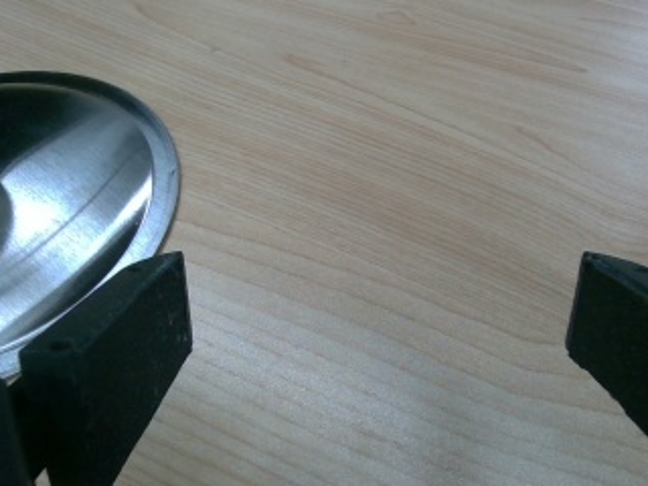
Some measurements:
Pixel column 448, row 167 is at a depth of 18 cm.
From where the picture was taken, pixel column 497, row 359 is about 14 cm away.
The estimated depth of pixel column 563, row 252 from the camera is 16 cm.
The depth of pixel column 480, row 108 is 20 cm.
Measured from the camera, pixel column 634, row 124 is 19 cm away.
Pixel column 480, row 436 lies at roughly 13 cm from the camera.
